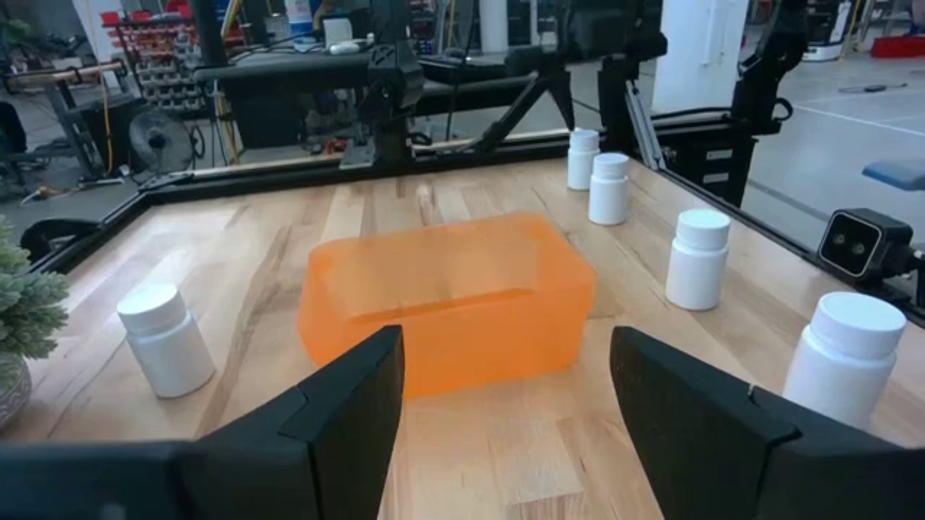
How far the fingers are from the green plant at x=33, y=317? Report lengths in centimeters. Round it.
35 cm.
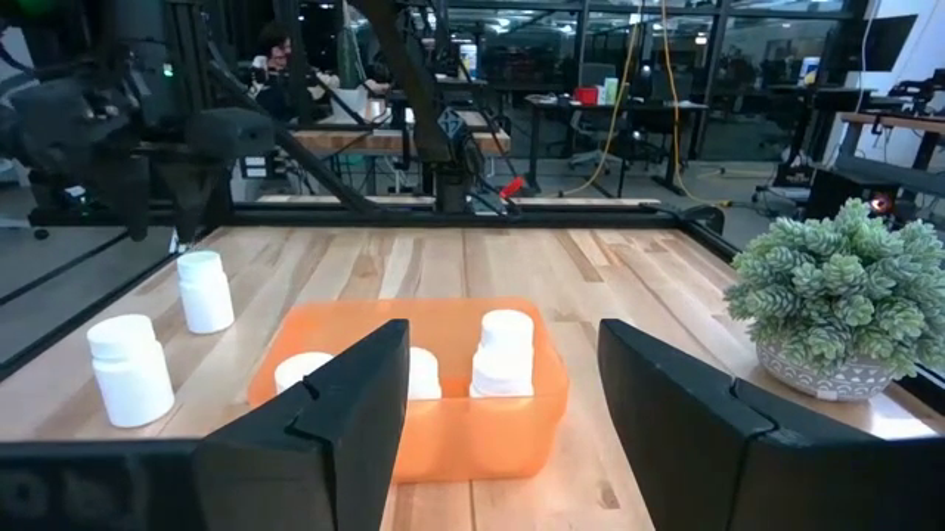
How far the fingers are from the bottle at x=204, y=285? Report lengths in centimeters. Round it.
42 cm.
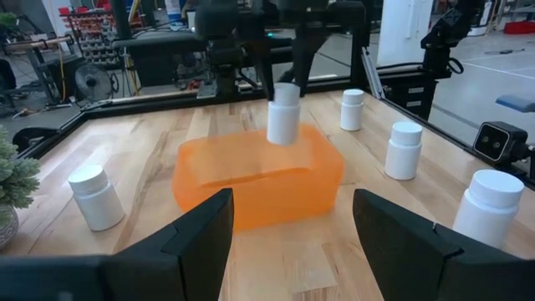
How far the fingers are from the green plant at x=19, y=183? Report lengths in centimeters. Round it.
36 cm.
